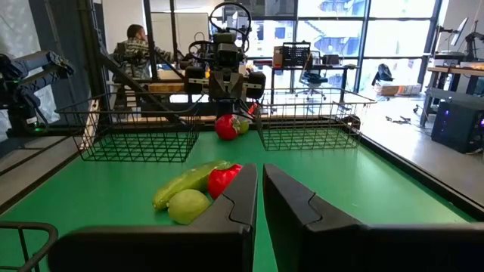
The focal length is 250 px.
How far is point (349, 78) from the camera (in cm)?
401.5
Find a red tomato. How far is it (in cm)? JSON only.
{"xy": [221, 177], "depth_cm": 37.6}
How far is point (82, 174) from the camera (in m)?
0.516
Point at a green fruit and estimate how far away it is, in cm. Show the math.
Location: (189, 203)
Opposite edges: (172, 219), (200, 192)
Apparent size = √((200 − 172)² + (219 − 192)²) = 39 px
True size ≈ 5.4 cm
Distance from the camera = focal length × true size ÷ apparent size = 250 × 5.4 ÷ 39 = 34.6 cm
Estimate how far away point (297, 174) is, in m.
0.509
